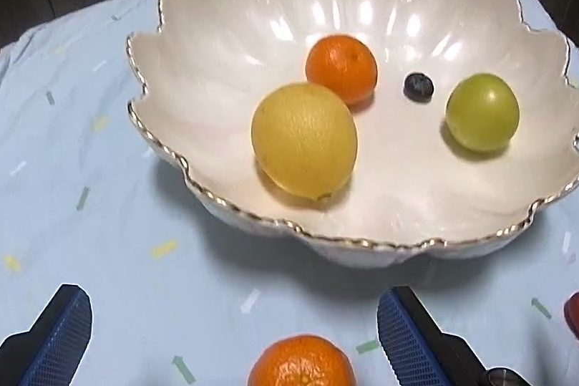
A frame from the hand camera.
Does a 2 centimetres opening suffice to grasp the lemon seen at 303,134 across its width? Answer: no
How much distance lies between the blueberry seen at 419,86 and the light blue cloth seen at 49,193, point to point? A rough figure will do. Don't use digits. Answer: twenty-five centimetres
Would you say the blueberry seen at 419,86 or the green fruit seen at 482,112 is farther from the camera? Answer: the blueberry
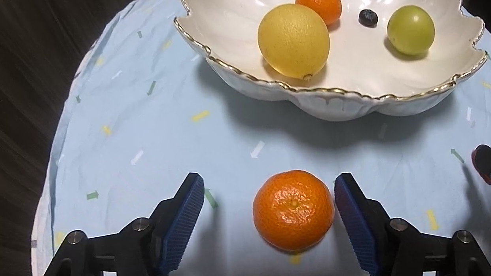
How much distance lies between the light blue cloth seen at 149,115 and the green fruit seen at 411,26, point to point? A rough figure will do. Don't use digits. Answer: twenty-four centimetres
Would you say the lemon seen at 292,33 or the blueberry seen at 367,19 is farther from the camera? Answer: the blueberry
